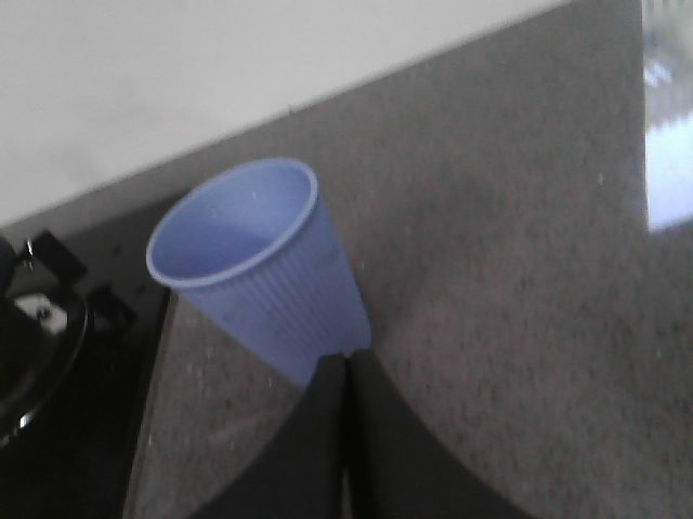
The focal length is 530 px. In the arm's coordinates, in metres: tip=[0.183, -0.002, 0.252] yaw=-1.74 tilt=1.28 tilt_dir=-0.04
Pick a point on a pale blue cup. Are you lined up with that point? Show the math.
Pale blue cup: pixel (259, 270)
Where the gripper would land if lowered vertically: below the picture
Gap right in the picture ~ -0.044 m
Gap up in the picture ~ 0.081 m
Picture right, in the arm's axes = (cos(yaw), sin(yaw)) = (cos(-1.74), sin(-1.74)) = (-0.168, -0.986)
Picture up, in the arm's axes = (-sin(yaw), cos(yaw)) = (0.986, -0.168)
Move = gap right * picture right + gap up * picture up = -0.044 * (-0.168, -0.986) + 0.081 * (0.986, -0.168) = (0.087, 0.030) m
Goal = tip + move = (0.183, -0.002) + (0.087, 0.030) = (0.270, 0.028) m
Length of the move = sqrt(0.087**2 + 0.030**2) = 0.092 m
Lined up (within 0.02 m)? 0.092 >= 0.02, so no
